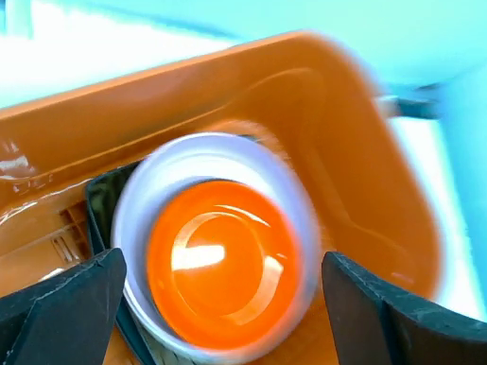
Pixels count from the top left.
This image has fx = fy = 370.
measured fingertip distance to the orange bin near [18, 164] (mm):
197
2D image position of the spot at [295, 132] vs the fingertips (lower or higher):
higher
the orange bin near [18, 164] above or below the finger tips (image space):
above
